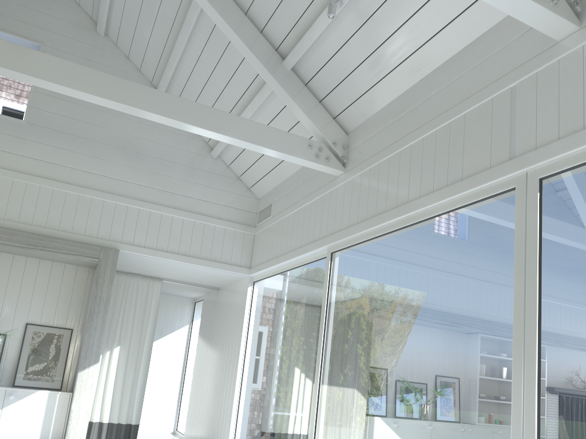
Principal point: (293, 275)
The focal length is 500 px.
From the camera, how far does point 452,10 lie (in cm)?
327

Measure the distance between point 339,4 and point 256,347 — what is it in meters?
3.83

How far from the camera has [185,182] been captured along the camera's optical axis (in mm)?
6374

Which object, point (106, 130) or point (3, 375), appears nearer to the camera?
point (3, 375)

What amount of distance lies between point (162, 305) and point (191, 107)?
5.58 m

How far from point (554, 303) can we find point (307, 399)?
2.69 metres

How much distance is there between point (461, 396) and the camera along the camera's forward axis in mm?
2902

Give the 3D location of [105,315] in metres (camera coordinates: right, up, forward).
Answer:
(-2.11, -0.46, 5.67)

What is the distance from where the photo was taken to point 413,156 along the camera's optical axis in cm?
371

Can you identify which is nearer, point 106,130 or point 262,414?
point 262,414

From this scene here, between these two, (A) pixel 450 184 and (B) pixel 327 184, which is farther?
(B) pixel 327 184

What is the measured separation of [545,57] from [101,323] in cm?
488

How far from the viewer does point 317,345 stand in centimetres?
468

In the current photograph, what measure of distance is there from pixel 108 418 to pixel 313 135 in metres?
4.74

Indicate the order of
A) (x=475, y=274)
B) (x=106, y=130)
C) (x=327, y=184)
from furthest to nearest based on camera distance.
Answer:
(x=106, y=130)
(x=327, y=184)
(x=475, y=274)

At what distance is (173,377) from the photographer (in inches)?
355

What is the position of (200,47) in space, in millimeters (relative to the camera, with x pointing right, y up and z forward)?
(-962, 2352, 5219)

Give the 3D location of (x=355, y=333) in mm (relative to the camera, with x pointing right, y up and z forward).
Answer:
(499, -473, 4055)

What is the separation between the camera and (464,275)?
10.0 feet

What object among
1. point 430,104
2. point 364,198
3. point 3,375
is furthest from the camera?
point 3,375

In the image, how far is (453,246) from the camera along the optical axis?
319 centimetres

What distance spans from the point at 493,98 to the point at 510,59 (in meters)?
0.23

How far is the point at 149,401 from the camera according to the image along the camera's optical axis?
878cm
